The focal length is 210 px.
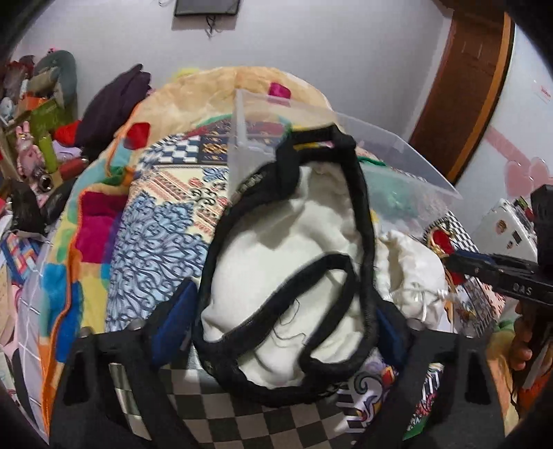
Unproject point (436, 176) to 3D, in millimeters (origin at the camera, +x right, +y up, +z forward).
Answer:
(208, 61, 215)

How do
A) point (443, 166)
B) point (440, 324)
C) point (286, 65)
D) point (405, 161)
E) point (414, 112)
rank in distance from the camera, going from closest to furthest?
point (440, 324) < point (405, 161) < point (286, 65) < point (443, 166) < point (414, 112)

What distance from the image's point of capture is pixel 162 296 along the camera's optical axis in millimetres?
112

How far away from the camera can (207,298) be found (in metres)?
0.097

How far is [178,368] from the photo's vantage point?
0.085m

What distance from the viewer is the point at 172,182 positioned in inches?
7.34

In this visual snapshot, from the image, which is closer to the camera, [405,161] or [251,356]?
[251,356]

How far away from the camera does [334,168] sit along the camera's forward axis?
104mm

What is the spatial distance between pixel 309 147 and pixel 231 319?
3.65 inches

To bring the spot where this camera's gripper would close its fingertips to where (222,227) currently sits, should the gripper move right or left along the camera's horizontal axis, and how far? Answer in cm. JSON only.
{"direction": "left", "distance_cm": 2.7}

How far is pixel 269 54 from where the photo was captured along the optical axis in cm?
110.5

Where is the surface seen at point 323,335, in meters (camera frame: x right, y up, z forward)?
(0.020, -0.048, 0.080)

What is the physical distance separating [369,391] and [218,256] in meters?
0.126

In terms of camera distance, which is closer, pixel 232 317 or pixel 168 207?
pixel 232 317

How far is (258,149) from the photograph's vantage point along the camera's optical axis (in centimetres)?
10.8

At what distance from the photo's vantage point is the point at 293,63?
46.94 inches

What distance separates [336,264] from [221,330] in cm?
6.3

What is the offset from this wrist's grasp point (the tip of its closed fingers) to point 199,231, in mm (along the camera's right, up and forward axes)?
(-59, 29, 25)

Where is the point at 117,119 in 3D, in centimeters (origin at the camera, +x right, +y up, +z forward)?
(-50.5, 32.8, 47.0)

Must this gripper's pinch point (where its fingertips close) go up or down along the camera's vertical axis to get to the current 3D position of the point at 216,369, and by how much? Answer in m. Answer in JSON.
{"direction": "down", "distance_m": 0.025}

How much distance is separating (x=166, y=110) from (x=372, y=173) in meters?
0.604

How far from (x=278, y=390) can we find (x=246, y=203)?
0.087m

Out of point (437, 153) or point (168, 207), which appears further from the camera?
point (437, 153)

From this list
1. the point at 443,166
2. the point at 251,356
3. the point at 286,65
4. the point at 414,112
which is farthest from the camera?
the point at 414,112

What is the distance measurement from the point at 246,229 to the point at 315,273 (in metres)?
0.040

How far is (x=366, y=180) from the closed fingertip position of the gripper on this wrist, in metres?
0.092

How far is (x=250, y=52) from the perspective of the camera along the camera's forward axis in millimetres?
1068
